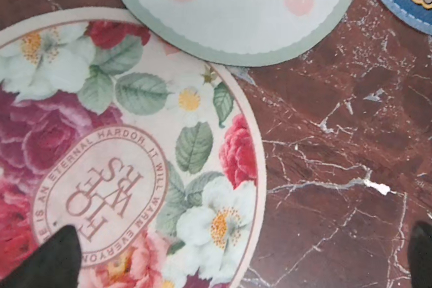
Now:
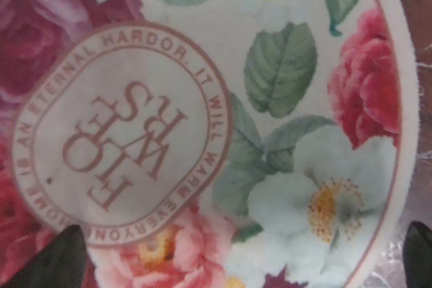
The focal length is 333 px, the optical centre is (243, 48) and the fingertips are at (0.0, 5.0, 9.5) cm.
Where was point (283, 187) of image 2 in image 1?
[196, 215]
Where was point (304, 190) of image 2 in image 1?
[208, 216]
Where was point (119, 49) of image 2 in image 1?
[107, 139]
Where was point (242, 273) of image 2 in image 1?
[173, 276]
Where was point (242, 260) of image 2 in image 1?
[172, 266]
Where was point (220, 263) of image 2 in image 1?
[159, 270]
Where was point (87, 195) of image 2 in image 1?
[78, 232]
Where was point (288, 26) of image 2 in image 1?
[198, 123]
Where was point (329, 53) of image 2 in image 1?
[219, 136]
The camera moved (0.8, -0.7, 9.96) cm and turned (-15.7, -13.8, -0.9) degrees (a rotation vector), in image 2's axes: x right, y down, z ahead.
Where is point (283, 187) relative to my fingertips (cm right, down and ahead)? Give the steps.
Match in image 1: (196, 215)
Lens distortion: small, but non-square pixels can throw off triangulation
Depth ~ 10.5 cm
Right of the camera ~ 1.3 cm
Down from the camera ~ 4.1 cm
From the fingertips = (right, down, depth) - fingertips = (1.3, 4.1, 10.5) - (0.0, 5.0, 9.5) = (1.3, -0.9, 1.0) cm
Is that point where the fingertips would close? maybe
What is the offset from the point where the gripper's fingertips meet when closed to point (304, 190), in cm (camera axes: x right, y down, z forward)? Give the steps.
Match in image 1: (208, 216)
Lens distortion: small, but non-square pixels can throw off triangulation
Depth ~ 10.5 cm
Right of the camera ~ 1.9 cm
Down from the camera ~ 4.2 cm
From the fingertips = (right, down, depth) - fingertips = (1.9, 4.2, 10.5) - (0.0, 5.0, 9.5) = (1.9, -0.8, 1.0) cm
Is that point where the fingertips would close? maybe
